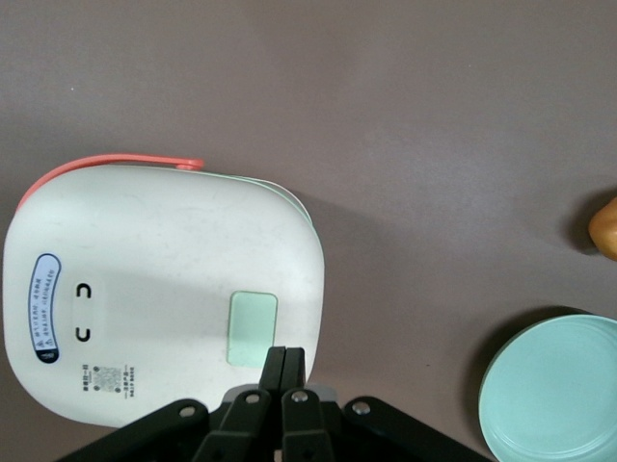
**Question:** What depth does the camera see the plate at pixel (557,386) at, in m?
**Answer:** 0.405 metres

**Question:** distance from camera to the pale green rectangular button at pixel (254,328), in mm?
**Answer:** 206 millimetres

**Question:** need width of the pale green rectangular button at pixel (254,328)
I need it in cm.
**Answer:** 2.6 centimetres

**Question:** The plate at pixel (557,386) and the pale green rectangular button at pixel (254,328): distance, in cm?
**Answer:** 38.0 centimetres

